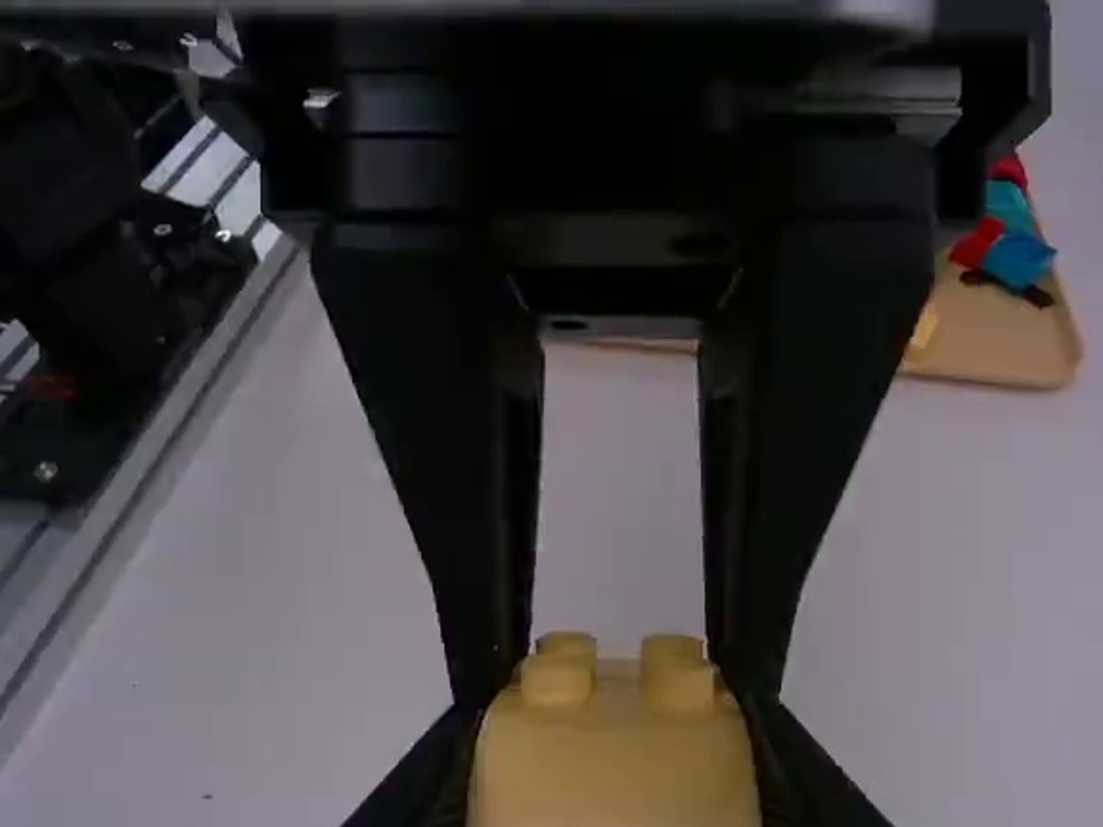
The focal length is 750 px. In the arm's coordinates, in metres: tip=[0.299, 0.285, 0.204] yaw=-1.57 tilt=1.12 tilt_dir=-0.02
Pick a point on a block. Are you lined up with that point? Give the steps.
Block: at (613, 814)
Where the gripper would land if lowered straight down: (620, 743)
Offset right in the picture: about -0.001 m
Offset up in the picture: about -0.012 m
Picture right, in the arm's axes = (cos(yaw), sin(yaw)) = (cos(-1.57), sin(-1.57)) = (0.001, -1.000)
Picture up, in the arm's axes = (-sin(yaw), cos(yaw)) = (1.000, 0.001)
Move = offset right * picture right + offset up * picture up = -0.001 * (0.001, -1.000) + (-0.012) * (1.000, 0.001) = (-0.012, 0.001) m
Goal = tip + move = (0.299, 0.285) + (-0.012, 0.001) = (0.287, 0.286) m
Length of the move = sqrt((-0.012)^2 + 0.001^2) = 0.012 m
Lined up (within 0.02 m)? 0.012 < 0.02, so yes
